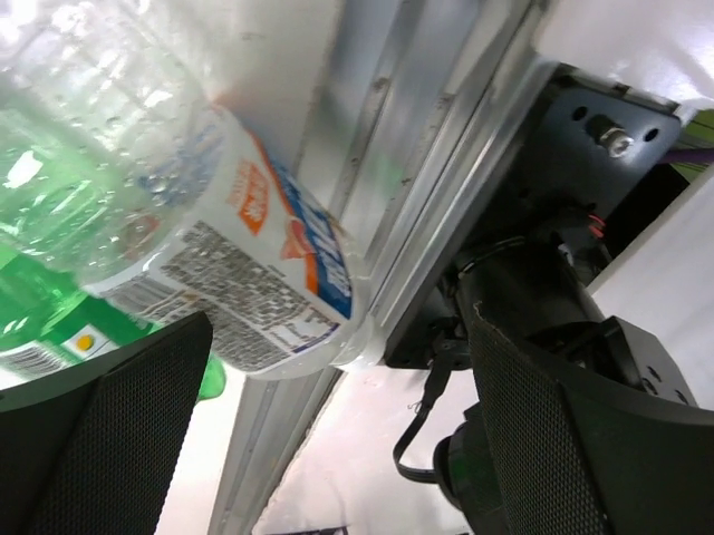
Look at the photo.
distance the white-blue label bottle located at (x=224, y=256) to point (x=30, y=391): 0.056 m
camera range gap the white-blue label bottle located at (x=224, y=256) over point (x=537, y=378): 0.032 m
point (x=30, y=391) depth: 0.083 m
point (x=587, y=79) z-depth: 0.169 m
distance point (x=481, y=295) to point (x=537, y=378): 0.116 m
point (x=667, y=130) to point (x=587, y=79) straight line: 0.052 m
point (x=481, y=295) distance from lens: 0.206 m
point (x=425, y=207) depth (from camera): 0.229 m
